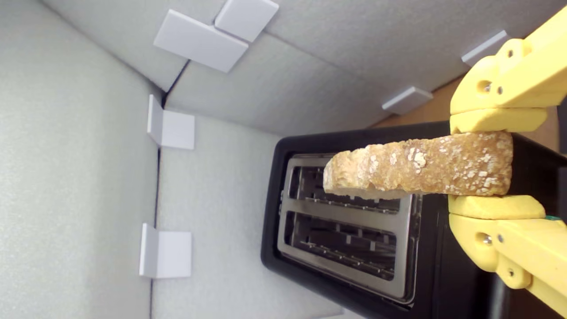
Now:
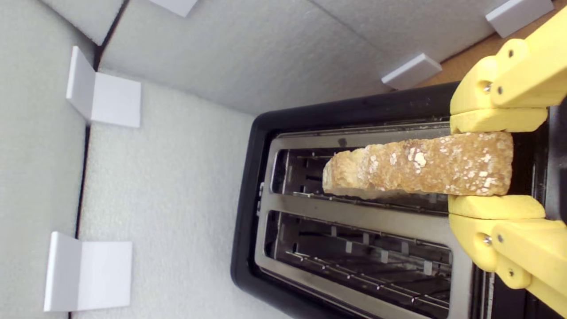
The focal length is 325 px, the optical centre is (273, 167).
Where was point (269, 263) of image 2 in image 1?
[288, 249]
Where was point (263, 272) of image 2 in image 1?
[284, 256]
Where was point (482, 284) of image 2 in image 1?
[413, 257]
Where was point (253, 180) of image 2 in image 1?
[276, 188]
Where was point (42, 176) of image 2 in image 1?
[135, 187]
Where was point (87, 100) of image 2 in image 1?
[159, 132]
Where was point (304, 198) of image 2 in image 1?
[312, 202]
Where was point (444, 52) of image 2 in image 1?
[432, 84]
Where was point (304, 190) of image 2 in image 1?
[314, 196]
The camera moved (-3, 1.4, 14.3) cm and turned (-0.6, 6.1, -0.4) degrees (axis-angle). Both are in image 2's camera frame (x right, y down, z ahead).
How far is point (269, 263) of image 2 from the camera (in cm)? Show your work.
In image 1: (288, 249)
Lens distortion: small
With the camera's turn undone = (288, 249) rotated by (0.6, -6.1, 0.4) degrees = (253, 245)
Disparity in y = 245 − 263 = -18 px
Pixels from centre = 245 − 167 = 78 px
Depth = (focal length × move down − pixels from centre × move ahead) / disparity = (325 × 1.4 − 78 × 14.3) / (-18) = (455 − 1115.4) / (-18) = -660.4 / (-18) = 36.7 cm
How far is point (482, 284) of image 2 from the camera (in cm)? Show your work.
In image 1: (413, 257)
Lens distortion: small
With the camera's turn undone = (413, 257) rotated by (0.6, -6.1, 0.4) degrees = (373, 251)
Disparity in x = 373 − 482 = -109 px
Pixels from centre = 373 − 273 = 100 px
Depth = (focal length × move right − pixels from centre × move ahead) / disparity = (325 × (-3) − 100 × 14.3) / (-109) = (-975 − 1430) / (-109) = -2405 / (-109) = 22.1 cm
